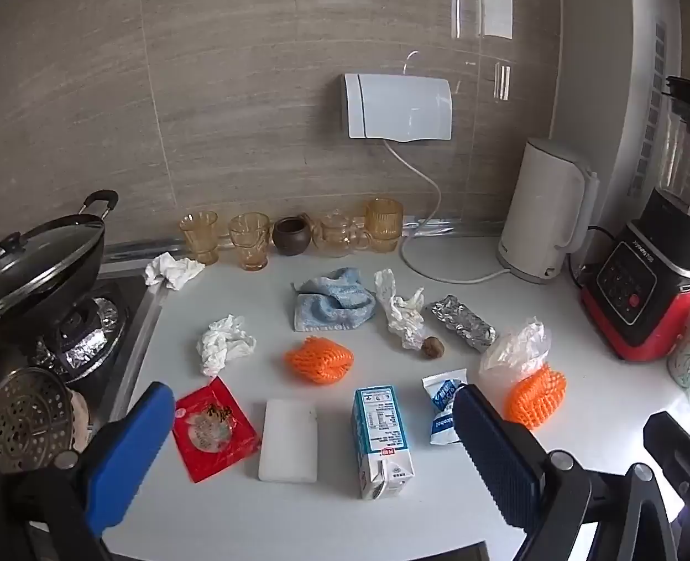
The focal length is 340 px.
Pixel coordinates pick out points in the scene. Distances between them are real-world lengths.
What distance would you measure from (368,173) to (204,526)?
61.3cm

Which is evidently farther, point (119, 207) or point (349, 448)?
point (119, 207)

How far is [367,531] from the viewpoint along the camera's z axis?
10.61 inches

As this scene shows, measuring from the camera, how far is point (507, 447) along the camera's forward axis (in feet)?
0.235

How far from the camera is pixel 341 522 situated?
0.278 meters

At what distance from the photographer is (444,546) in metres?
0.252

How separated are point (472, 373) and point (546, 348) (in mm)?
109

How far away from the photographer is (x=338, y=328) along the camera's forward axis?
19.45 inches

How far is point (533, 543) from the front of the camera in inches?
1.62

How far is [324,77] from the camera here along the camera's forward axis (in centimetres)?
50.4

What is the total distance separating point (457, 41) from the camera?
1.575ft

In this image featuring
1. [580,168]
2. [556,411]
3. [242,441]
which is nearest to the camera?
[242,441]

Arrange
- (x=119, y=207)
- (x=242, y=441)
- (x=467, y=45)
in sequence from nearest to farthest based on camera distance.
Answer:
(x=242, y=441), (x=467, y=45), (x=119, y=207)

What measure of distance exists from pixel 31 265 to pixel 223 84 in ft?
1.397

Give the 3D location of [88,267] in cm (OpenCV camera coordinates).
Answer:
(-35.5, -2.3, 37.6)

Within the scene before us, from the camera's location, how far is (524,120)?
0.584 m

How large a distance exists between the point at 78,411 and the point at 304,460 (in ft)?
0.987

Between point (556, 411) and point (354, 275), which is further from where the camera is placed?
point (354, 275)

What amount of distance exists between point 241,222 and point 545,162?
538 mm

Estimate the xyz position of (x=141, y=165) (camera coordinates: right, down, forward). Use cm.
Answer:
(-37.8, -22.5, 53.7)

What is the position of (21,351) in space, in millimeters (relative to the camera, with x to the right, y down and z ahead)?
(-529, 110, 361)

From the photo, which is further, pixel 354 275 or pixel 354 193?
pixel 354 193

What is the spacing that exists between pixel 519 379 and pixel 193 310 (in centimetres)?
49.2
